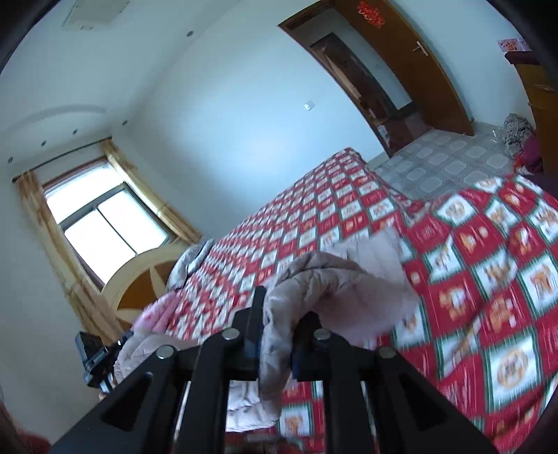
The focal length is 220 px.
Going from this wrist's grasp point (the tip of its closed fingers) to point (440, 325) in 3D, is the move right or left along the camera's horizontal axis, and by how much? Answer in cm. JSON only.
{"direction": "right", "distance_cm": 24.0}

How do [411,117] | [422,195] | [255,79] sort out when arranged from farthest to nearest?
[411,117]
[255,79]
[422,195]

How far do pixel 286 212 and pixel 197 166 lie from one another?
1.805 meters

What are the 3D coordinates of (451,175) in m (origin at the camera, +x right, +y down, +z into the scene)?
(1.311, -0.462, 1.101)

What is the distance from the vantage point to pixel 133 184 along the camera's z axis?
2.115m

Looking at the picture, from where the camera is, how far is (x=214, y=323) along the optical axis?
81.3cm

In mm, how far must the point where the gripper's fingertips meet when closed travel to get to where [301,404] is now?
322

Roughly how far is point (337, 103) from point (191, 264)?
2.193 metres

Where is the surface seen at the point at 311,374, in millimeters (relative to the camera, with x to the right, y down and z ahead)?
(14, 48, 64)

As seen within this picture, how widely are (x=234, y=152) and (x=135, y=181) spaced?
4.097 feet

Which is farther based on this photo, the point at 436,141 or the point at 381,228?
the point at 436,141

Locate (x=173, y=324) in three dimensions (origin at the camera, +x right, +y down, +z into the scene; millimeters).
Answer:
(-626, 541, 1182)

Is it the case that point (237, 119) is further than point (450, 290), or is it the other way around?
point (237, 119)

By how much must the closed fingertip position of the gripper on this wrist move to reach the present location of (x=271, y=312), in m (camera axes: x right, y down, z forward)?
(-0.001, -0.006, -0.044)

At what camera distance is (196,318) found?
0.993 metres

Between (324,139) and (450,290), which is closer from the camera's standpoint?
(450,290)

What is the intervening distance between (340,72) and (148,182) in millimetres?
3544

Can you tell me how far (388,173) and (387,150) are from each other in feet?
1.450

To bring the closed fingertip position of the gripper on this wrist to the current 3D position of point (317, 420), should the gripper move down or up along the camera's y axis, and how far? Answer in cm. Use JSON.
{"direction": "down", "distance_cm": 26.8}

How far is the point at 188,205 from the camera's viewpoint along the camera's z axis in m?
2.746

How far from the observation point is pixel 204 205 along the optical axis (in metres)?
2.720

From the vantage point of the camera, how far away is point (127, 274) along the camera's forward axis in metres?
1.615

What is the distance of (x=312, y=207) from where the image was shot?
0.963 meters

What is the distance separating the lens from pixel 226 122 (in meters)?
2.145

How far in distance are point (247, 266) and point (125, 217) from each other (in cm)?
191.1

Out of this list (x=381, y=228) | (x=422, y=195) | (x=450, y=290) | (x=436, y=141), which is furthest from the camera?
(x=436, y=141)

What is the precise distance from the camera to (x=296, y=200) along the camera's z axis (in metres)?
1.186
